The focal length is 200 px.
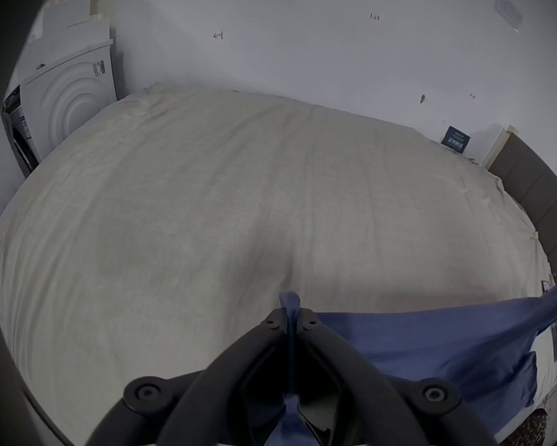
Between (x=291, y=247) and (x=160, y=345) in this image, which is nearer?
(x=160, y=345)

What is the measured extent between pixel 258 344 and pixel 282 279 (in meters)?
0.182

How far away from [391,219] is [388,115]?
0.743m

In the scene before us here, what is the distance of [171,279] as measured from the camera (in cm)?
23.6

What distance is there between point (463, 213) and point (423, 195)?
154 mm

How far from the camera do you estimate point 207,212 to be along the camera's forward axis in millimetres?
309

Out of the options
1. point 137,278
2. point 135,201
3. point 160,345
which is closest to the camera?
point 160,345

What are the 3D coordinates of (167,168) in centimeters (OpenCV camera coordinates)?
(-22.6, -10.9, 36.6)

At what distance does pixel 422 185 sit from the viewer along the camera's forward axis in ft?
1.479

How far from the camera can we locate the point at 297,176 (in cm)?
38.9

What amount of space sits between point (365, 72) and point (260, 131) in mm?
615

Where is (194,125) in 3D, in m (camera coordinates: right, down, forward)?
(-0.234, -0.266, 0.494)

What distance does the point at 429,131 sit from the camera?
78.6 cm

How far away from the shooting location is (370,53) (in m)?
0.601

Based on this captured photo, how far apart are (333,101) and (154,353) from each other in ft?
3.354

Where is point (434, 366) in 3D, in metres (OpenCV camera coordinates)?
(0.189, 0.181, 0.160)

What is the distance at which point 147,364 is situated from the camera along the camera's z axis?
0.166 m

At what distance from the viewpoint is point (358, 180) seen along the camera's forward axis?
1.346 ft

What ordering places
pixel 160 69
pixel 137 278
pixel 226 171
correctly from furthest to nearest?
pixel 160 69 → pixel 226 171 → pixel 137 278

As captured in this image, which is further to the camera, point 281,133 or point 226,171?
point 281,133

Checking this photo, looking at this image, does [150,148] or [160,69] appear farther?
[160,69]

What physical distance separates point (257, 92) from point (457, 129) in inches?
41.68

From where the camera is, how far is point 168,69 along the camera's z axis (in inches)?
29.79
